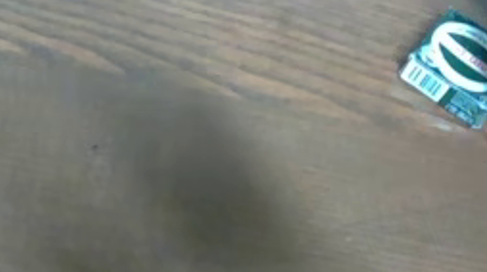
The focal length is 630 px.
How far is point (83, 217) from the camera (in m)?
0.34
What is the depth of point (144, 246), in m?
0.34
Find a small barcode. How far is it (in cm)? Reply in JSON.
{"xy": [426, 83], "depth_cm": 42.2}
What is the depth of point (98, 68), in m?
0.39
